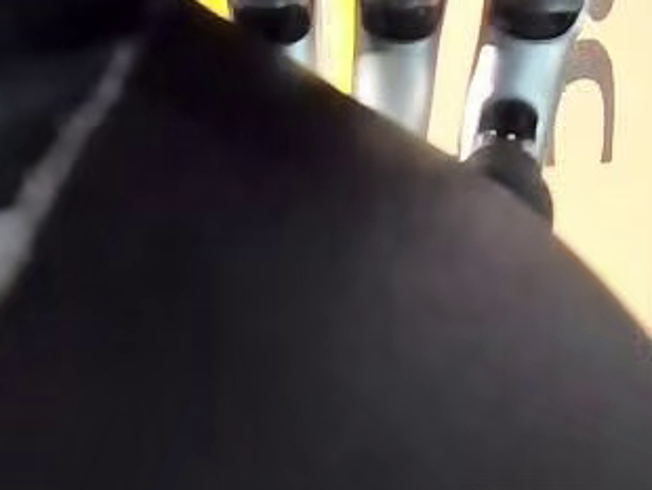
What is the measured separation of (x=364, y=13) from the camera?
4.66 inches

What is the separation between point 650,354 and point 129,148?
5.8 centimetres

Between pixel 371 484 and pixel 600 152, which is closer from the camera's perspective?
pixel 371 484

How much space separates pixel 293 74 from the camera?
0.261 ft

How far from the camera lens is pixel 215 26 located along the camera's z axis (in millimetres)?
78

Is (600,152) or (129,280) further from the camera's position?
(600,152)

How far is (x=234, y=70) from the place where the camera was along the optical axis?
2.96 inches

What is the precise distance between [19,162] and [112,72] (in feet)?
0.040

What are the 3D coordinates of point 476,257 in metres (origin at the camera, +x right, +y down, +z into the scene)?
(0.016, 0.001, 0.071)

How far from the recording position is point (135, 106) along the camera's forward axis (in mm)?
67

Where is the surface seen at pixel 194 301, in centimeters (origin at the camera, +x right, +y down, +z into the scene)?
(-1.2, 0.5, 6.0)

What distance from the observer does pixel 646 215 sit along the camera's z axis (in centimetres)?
28.3

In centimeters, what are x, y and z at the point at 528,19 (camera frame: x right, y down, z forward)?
(3.3, -3.7, 11.3)

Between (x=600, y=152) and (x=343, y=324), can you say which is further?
(x=600, y=152)

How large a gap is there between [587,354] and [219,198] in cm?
4.1

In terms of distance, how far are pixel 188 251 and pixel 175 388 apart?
0.044 ft

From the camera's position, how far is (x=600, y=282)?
0.252 ft

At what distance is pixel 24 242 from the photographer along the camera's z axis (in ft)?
0.196

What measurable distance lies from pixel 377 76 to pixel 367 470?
3.47 inches

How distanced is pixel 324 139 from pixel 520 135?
2.58 inches

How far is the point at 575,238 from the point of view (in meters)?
0.315
